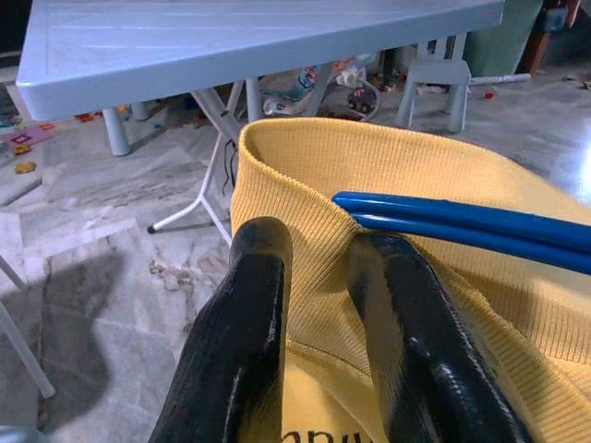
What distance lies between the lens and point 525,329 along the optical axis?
0.097 metres

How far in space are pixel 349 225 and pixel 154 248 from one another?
3.925ft

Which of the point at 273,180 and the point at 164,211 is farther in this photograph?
the point at 164,211

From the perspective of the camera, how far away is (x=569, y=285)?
3.73 inches

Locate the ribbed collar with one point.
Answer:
(314, 185)

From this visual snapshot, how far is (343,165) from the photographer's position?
119 millimetres

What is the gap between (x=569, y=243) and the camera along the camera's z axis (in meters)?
0.074

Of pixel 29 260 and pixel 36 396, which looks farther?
pixel 29 260

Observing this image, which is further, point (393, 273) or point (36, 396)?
point (36, 396)

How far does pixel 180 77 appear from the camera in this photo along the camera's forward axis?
0.481 meters

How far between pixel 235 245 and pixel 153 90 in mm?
452

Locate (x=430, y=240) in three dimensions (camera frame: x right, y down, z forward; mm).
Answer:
(36, 5, 103)

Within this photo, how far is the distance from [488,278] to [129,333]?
1018mm

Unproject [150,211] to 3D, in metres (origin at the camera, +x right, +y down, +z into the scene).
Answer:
(-0.526, -0.036, 1.329)

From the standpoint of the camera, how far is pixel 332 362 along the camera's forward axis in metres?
0.113

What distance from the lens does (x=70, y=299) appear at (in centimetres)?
103.6

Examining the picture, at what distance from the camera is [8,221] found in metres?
1.302

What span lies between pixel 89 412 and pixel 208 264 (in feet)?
1.550
